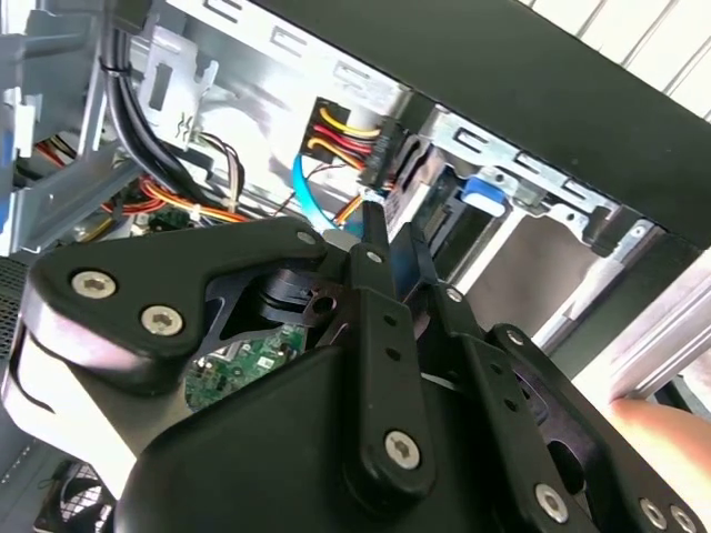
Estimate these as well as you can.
**Can you tell how far the black power connector seen at (378, 154) is from the camera, in centimetres? Answer in JSON.**
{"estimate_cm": 14.6}

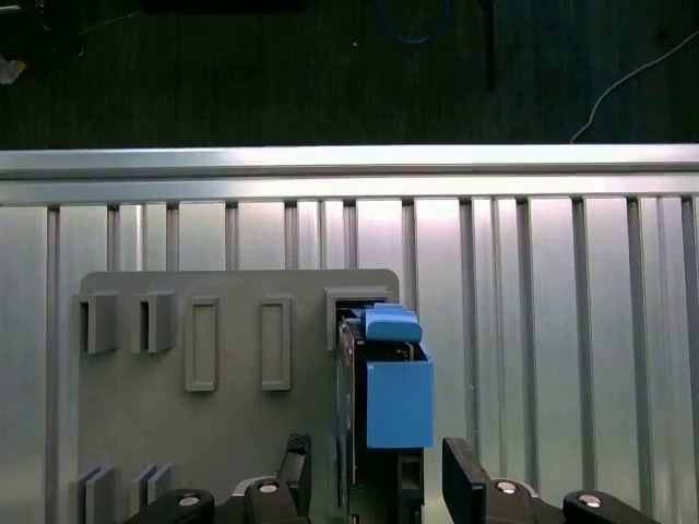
**Can you tell how far the holder plate seen at (218, 437) is from the camera, in centimetres? Answer in JSON.**
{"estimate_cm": 27.3}

